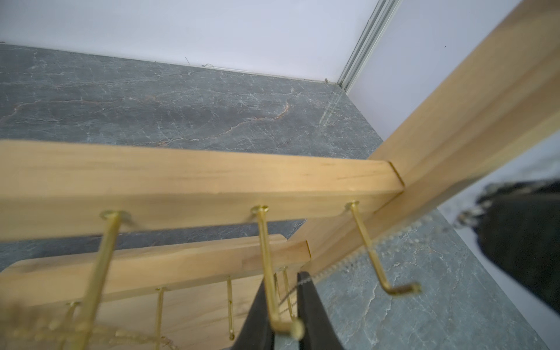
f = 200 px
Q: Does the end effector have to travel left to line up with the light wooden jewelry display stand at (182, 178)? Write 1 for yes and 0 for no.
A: 1
